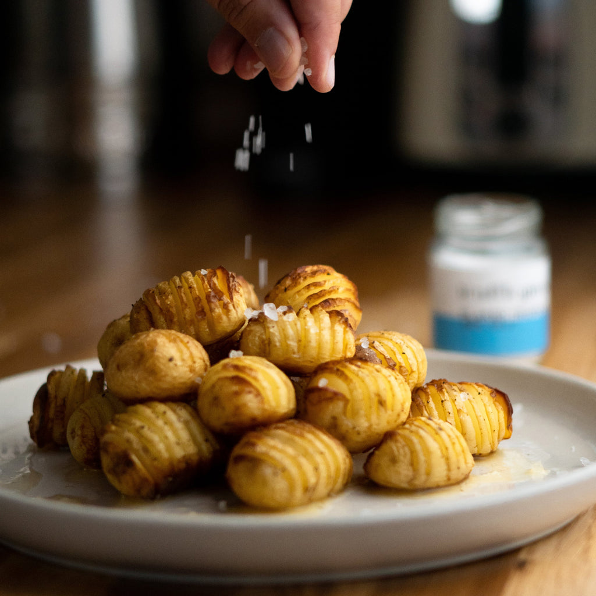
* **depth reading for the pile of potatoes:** 561mm
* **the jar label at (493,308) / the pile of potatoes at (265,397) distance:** 290mm
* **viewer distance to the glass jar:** 819mm
